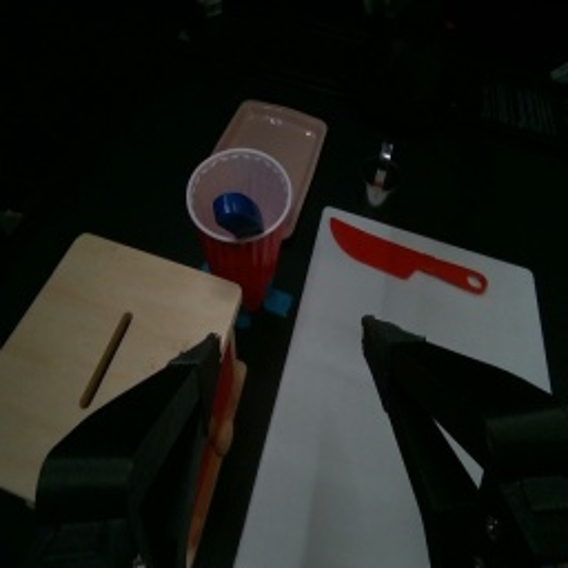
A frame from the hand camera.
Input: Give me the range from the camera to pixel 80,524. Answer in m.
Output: Approximately 0.069 meters.
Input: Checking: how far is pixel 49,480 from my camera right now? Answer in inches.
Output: Approximately 2.7 inches.
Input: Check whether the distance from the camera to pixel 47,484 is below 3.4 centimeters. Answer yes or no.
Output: No.
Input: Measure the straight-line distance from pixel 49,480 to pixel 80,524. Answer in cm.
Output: Approximately 0.9 centimeters.
